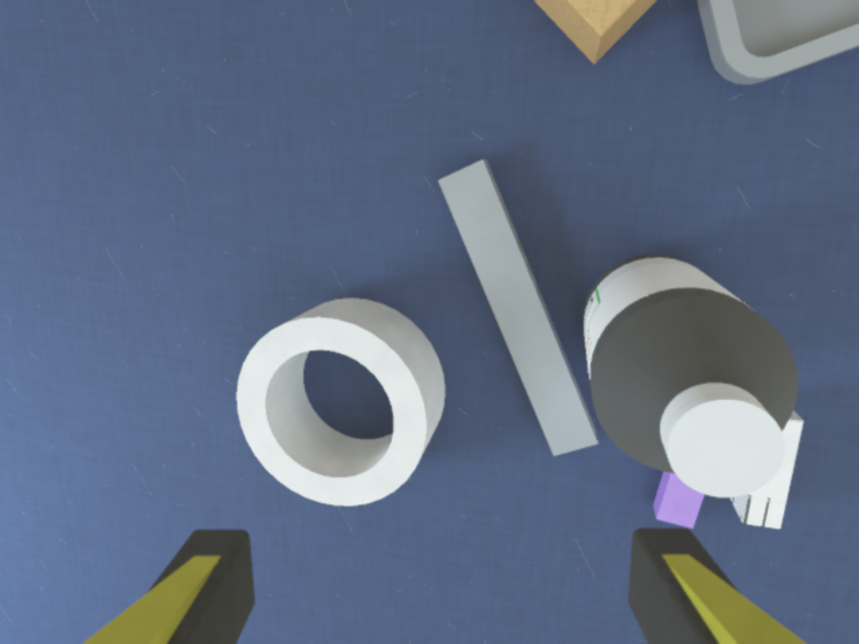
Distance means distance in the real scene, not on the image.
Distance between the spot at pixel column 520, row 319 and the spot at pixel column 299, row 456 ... 15.0 centimeters
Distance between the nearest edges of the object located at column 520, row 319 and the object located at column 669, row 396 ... 1.5 centimeters
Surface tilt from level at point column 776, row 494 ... 0 degrees
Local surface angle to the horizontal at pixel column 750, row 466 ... 0 degrees
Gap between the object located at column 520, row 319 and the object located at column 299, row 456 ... 4.5 centimeters
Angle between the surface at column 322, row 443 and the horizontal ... 90 degrees
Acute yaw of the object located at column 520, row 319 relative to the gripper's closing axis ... 67 degrees
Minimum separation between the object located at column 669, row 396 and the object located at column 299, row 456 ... 8.6 centimeters
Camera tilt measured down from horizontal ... 70 degrees
